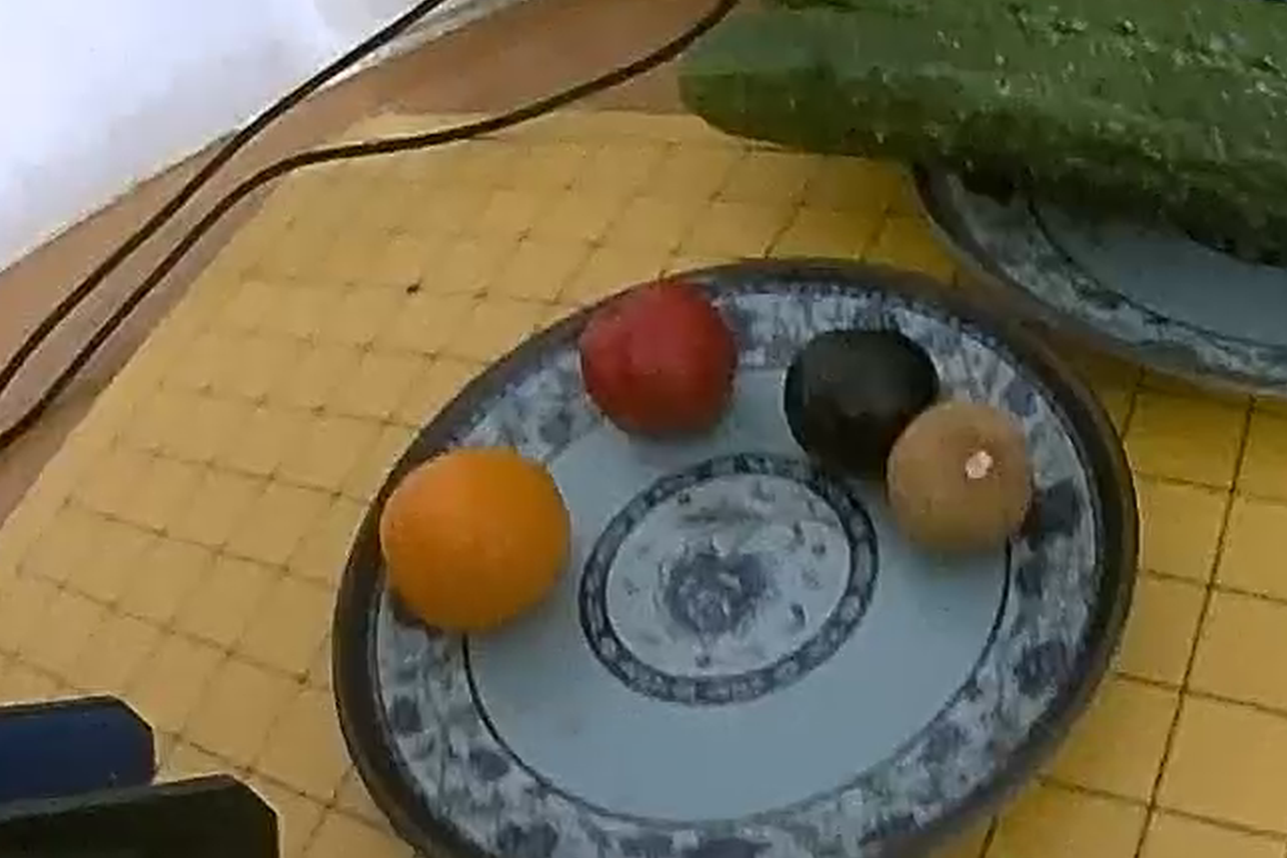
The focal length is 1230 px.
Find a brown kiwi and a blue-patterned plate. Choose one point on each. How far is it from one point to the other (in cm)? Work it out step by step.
Brown kiwi: pixel (960, 467), depth ≈ 20.2 cm
Blue-patterned plate: pixel (748, 701), depth ≈ 21.1 cm
Difference across the image ≈ 5.3 cm
Depth difference = 21.1 - 20.2 = 0.9 cm
Distance = √(difference across the image² + depth difference²) = √(5.3² + 0.9²) = 5.4 cm
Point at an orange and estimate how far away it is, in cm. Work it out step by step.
Position in the image: (470, 531)
Opposite edges: (391, 579), (560, 494)
Span in pixels = √((560 - 391)² + (579 - 494)²) = 189 px
Actual span ≈ 3.5 cm
Depth = focal length × actual span / span in pixels = 1230 × 3.5 / 189 = 22.8 cm
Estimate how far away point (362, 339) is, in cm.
30.0
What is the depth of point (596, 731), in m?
0.212
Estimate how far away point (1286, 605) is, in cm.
20.6
